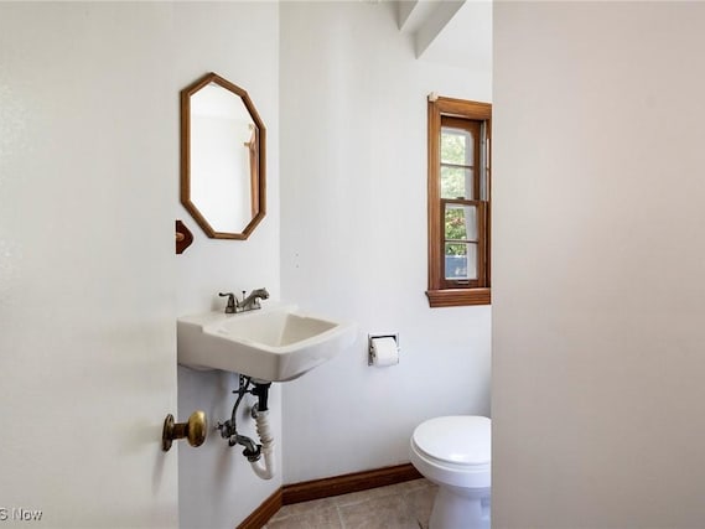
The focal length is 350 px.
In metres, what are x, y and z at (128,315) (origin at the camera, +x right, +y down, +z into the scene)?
(-0.28, 0.07, 0.46)

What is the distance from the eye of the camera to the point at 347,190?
1.74m

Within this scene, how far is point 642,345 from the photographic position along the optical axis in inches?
18.3

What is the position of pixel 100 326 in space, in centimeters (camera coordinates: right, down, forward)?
(-27, 7, 39)

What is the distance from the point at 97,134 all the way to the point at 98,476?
367 mm

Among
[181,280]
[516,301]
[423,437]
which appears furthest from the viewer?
[423,437]

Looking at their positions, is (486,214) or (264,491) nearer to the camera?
(264,491)

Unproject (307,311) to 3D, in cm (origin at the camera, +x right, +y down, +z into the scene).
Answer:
(-21, 22, 166)

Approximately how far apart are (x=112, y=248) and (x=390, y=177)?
5.06ft

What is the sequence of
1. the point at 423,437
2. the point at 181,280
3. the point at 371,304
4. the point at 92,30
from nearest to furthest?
the point at 92,30, the point at 181,280, the point at 423,437, the point at 371,304

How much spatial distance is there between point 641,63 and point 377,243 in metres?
1.38

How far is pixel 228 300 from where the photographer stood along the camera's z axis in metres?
1.33

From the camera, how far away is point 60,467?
321 mm

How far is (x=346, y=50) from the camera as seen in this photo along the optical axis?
68.2 inches

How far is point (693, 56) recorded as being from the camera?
405mm

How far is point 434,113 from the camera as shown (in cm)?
187

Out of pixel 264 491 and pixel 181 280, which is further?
pixel 264 491

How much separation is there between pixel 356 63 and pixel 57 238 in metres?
1.76

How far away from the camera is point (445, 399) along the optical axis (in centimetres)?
193

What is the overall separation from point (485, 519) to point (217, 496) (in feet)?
3.44

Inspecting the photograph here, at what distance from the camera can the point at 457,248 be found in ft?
6.59

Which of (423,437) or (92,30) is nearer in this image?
(92,30)

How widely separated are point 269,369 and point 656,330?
901 millimetres
